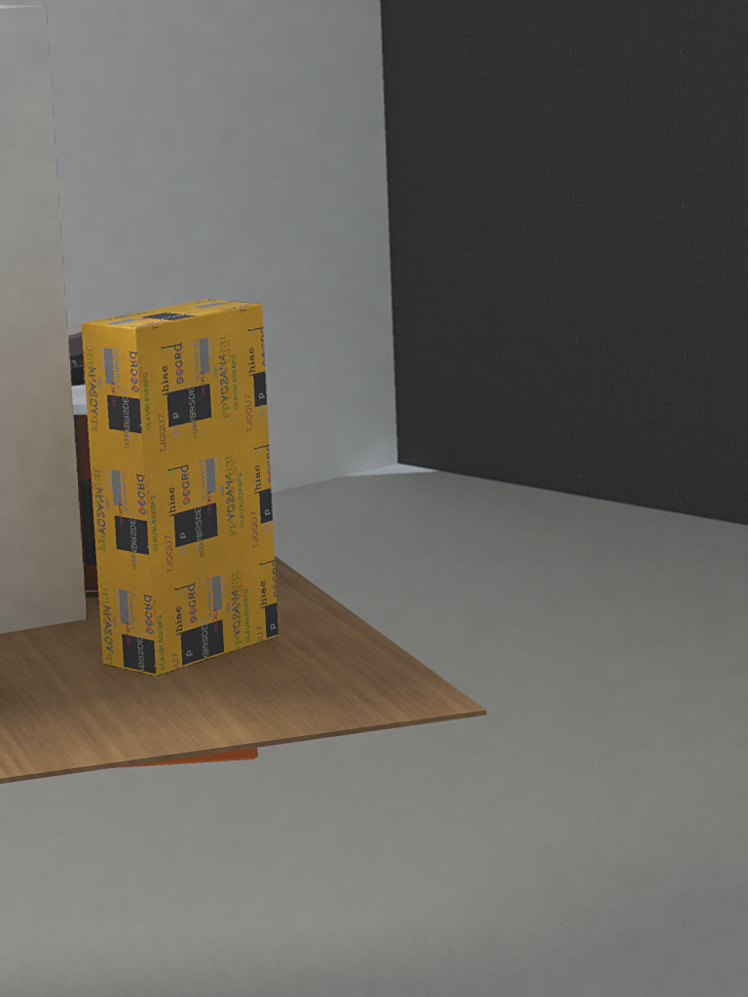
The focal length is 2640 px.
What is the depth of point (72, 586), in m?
1.429
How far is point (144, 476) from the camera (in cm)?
129.8
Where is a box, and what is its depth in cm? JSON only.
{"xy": [180, 483], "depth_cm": 131.8}
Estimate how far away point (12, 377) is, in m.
1.392
